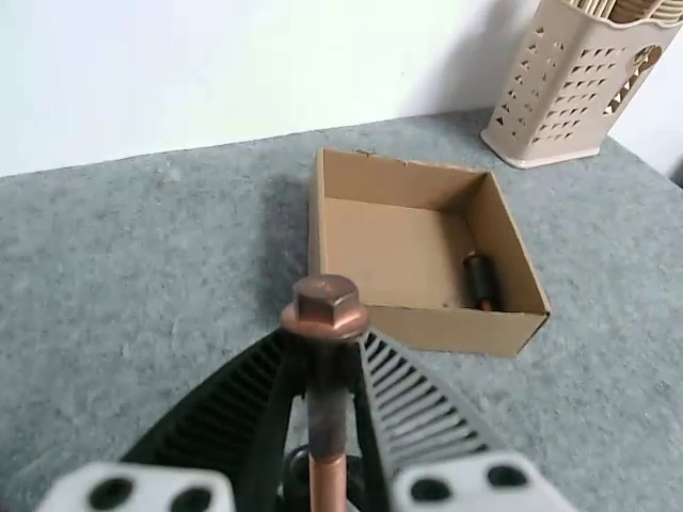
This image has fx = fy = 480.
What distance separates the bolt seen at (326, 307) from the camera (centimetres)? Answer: Seen from the camera, the bolt seen at (326, 307) lies at a depth of 10.8 cm.
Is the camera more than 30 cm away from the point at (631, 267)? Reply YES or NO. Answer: YES
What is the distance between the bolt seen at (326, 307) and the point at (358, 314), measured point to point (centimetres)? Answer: The bolt seen at (326, 307) and the point at (358, 314) are 0.9 cm apart.
